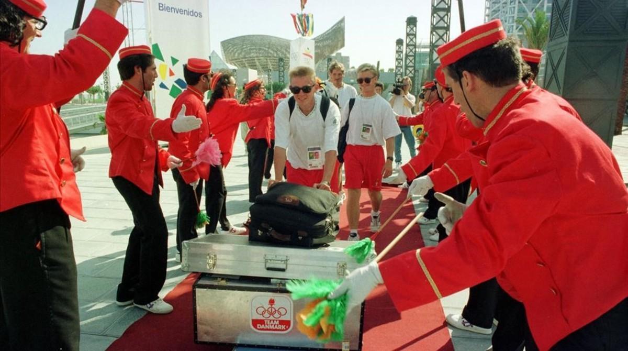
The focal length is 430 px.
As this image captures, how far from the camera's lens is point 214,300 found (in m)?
2.55

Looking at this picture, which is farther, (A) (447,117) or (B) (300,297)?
(A) (447,117)

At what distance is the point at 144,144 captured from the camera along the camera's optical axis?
10.5ft

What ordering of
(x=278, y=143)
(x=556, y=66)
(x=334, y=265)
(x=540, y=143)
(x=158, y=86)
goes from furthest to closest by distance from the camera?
(x=158, y=86) → (x=556, y=66) → (x=278, y=143) → (x=334, y=265) → (x=540, y=143)

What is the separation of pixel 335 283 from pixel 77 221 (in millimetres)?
5290

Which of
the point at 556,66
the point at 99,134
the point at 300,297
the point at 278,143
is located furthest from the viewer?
the point at 99,134

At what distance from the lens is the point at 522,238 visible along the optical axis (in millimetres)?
1262

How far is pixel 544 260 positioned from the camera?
1.42m

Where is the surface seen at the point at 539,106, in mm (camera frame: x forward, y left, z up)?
(1423, -748, 230)

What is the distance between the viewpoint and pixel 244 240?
269 centimetres

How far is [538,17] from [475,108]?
3354 cm

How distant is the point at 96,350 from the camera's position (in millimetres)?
2809

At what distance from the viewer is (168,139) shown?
298cm

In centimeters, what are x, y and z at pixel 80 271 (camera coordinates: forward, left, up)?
(408, 221, -91)

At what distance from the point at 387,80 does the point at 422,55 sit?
1974 cm

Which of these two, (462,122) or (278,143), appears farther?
(278,143)

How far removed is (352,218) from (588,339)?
368 centimetres

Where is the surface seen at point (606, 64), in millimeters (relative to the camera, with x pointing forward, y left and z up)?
(6203, -4222, 1606)

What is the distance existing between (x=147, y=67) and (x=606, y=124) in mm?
6558

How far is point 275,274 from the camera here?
2.48m

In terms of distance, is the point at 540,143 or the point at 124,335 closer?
the point at 540,143

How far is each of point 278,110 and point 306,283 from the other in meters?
2.64

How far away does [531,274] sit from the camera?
147 centimetres
